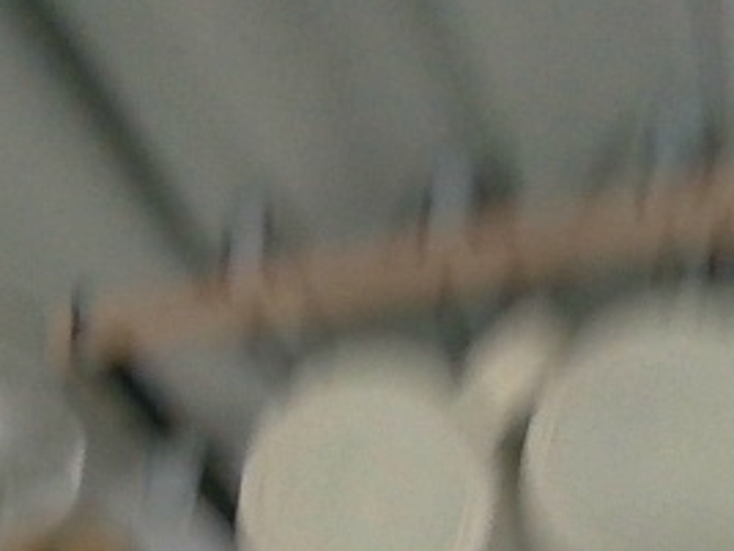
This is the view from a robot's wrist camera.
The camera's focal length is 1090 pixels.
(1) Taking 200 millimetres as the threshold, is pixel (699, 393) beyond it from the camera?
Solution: yes
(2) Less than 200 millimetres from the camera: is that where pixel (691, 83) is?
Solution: no
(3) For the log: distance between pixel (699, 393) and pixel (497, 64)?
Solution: about 136 millimetres
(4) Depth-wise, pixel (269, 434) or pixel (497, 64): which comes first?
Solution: pixel (269, 434)
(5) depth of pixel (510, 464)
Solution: about 256 millimetres
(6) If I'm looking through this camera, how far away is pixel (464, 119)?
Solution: about 350 millimetres
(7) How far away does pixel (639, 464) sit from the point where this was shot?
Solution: about 237 millimetres
